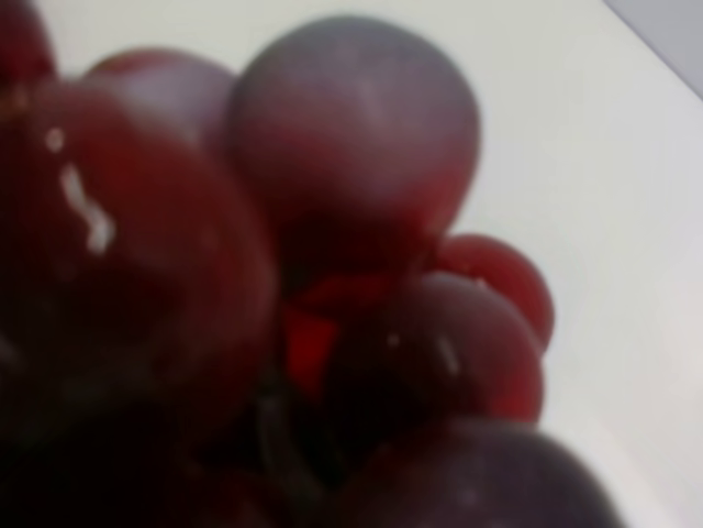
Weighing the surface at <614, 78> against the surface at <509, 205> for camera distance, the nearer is the surface at <509, 205>.
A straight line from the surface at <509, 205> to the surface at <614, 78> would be 15.9 centimetres long.
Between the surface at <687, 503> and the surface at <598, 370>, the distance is 7.9 centimetres.
